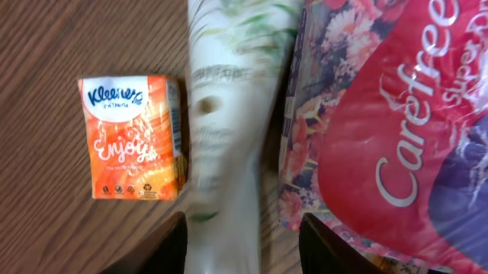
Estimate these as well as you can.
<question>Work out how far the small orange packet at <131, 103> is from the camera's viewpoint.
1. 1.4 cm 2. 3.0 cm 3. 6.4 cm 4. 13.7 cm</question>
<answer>4.</answer>
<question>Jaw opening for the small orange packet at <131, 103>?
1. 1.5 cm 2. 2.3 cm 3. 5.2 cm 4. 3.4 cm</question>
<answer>3.</answer>
